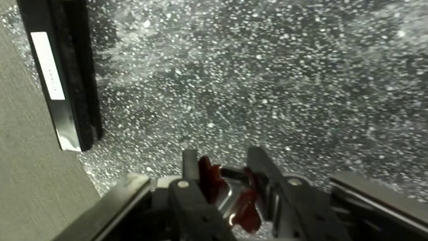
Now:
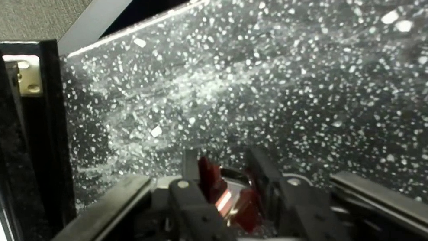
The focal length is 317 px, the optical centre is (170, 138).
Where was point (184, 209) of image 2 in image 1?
on the gripper
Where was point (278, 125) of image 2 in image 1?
[222, 18]
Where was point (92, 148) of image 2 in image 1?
[107, 38]
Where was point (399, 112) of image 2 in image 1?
[291, 7]
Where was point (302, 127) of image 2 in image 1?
[236, 18]
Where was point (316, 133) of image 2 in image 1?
[244, 22]
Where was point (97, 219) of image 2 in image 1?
on the gripper
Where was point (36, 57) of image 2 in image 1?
out of view
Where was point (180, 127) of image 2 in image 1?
[162, 21]
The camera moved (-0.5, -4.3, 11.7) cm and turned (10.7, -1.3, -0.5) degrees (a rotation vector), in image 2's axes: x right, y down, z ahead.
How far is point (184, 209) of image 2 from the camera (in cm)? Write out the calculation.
Same point in image 1: it moves with the camera, so can't triangulate
Estimated depth ≈ 10.2 cm
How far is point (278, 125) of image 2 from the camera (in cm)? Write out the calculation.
Same point in image 1: (222, 18)
Lens distortion: small
Without the rotation = (222, 18) rotated by (-10.7, 1.3, 0.5) degrees = (227, 82)
Disparity in x = 227 - 278 = -51 px
Pixels from centre = 227 - 170 = 57 px
Depth = (focal length · move right - pixels from centre · move ahead) / disparity = (317 · (-0.5) - 57 · 11.7) / (-51) = (-158.5 - 666.9) / (-51) = -825.4 / (-51) = 16.2 cm
